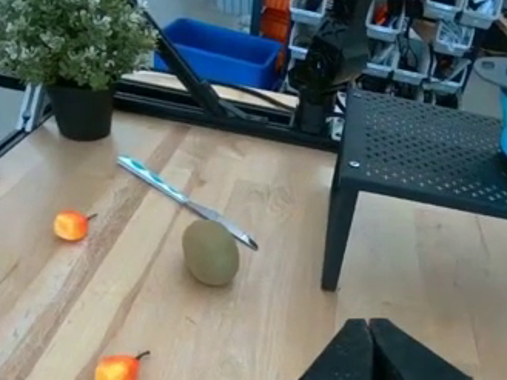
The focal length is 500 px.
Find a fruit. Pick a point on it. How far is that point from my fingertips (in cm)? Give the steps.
Where the fingertips would meet: at (364, 339), depth ≈ 10.9 cm
Fruit: at (210, 245), depth ≈ 46.9 cm
Forward = object depth - fingertip depth = 46.9 - 10.9 = 36.0 cm
Right of the fingertips ≈ -11.0 cm
Down from the fingertips ≈ -2.7 cm
Total distance = √(forward² + right² + down²) = √(36.0² + (-11.0)² + (-2.7)²) = 37.7 cm
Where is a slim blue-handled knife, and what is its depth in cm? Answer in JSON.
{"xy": [127, 163], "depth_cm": 61.3}
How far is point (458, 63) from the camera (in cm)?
218.7
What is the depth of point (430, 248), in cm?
60.2
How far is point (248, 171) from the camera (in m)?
0.664
